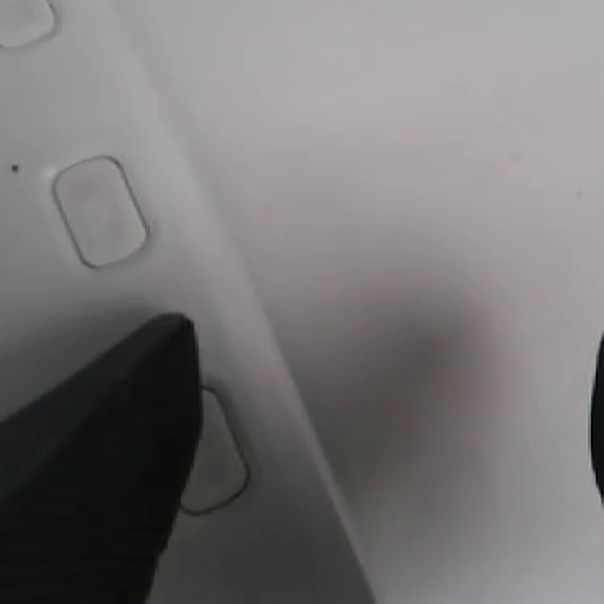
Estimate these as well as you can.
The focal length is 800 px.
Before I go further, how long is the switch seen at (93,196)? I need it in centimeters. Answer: The real-world length of the switch seen at (93,196) comes to approximately 1.8cm.
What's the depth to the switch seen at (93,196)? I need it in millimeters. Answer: In this image, the depth of the switch seen at (93,196) is roughly 132mm.
